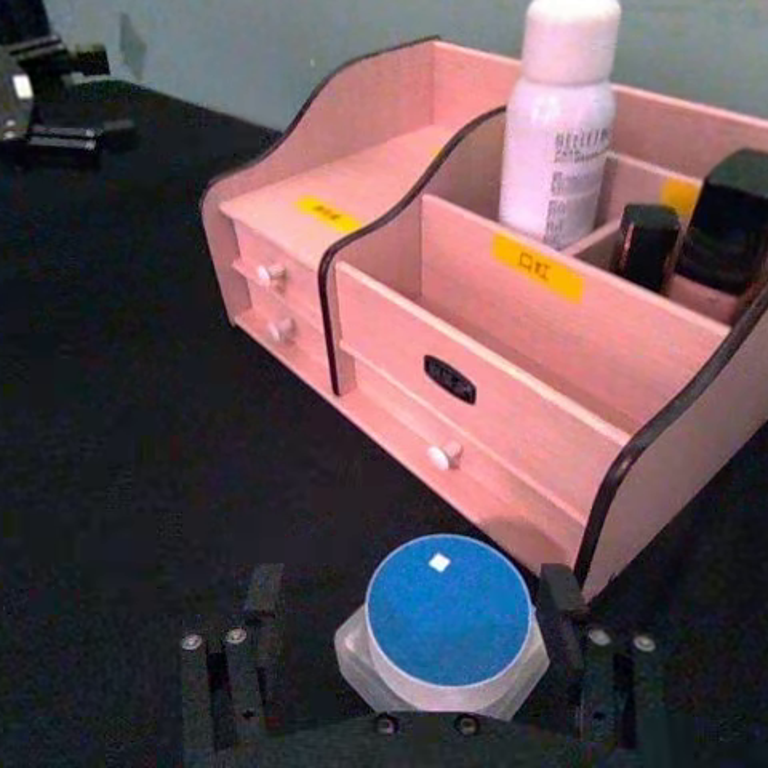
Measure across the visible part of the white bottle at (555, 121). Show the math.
Actual size ~ 4.2 cm
Edge pixels: (508, 117), (612, 126)
Size in pixels = sqrt((612 - 508)**2 + (126 - 117)**2) = 104 px
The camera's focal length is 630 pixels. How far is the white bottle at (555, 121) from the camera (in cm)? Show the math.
Distance from the camera = focal length * actual size / size in pixels = 630 * 4.2 / 104 = 25.4 cm
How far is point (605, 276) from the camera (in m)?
0.250
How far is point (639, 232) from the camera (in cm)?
24.8
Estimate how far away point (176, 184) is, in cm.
58.9
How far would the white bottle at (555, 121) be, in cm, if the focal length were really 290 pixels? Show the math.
Distance from the camera = focal length * actual size / size in pixels = 290 * 4.2 / 104 = 11.7 cm
